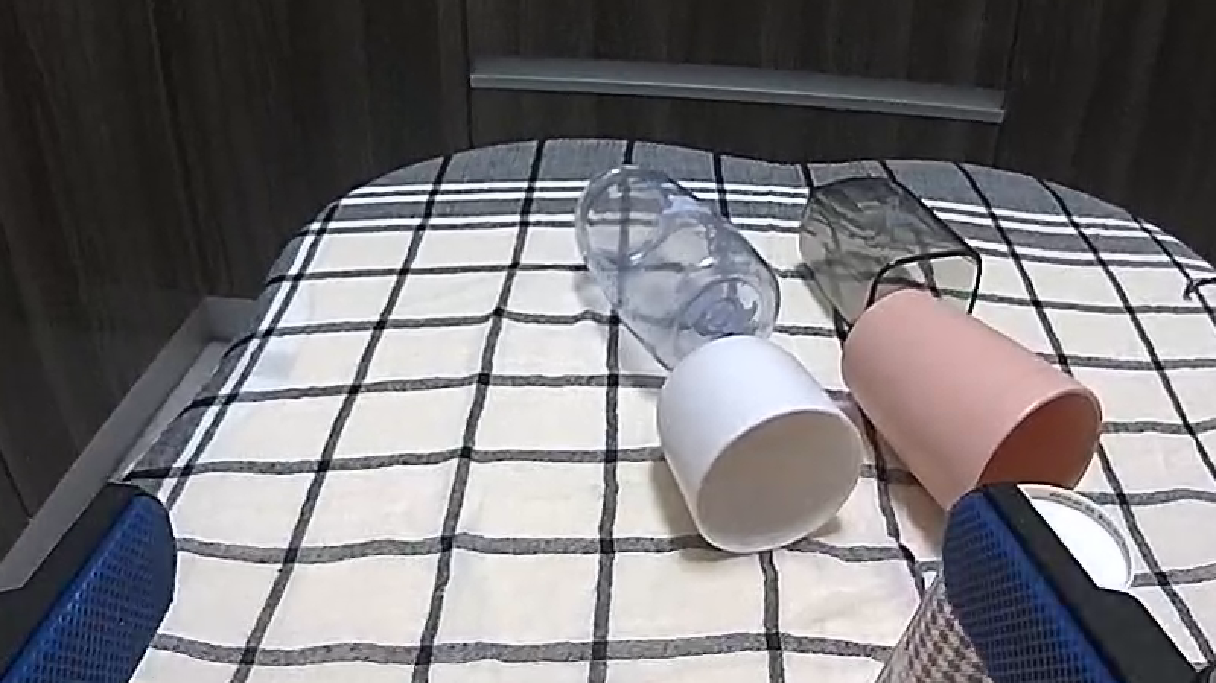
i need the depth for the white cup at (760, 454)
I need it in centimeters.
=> 31.4 cm
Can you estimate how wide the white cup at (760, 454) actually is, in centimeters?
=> 6.2 cm
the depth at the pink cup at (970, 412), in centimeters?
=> 31.9 cm
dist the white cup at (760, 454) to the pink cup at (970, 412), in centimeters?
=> 8.4 cm
